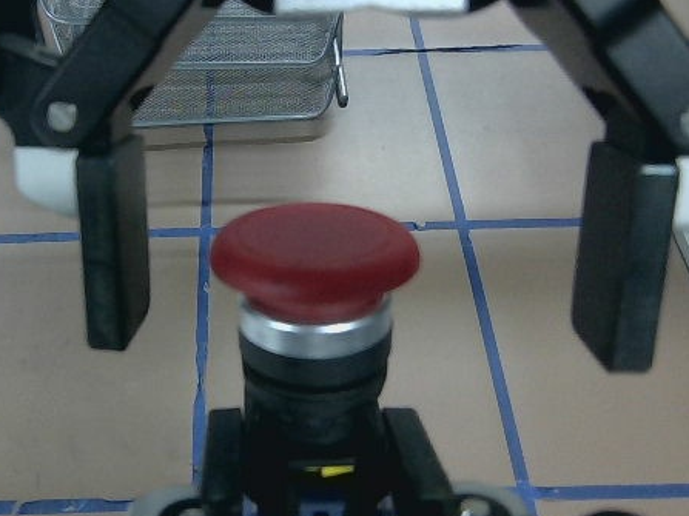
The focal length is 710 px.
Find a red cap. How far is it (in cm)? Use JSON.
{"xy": [310, 264], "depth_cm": 12.0}
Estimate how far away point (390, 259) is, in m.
0.124
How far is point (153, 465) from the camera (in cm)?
53.8
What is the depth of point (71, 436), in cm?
55.3
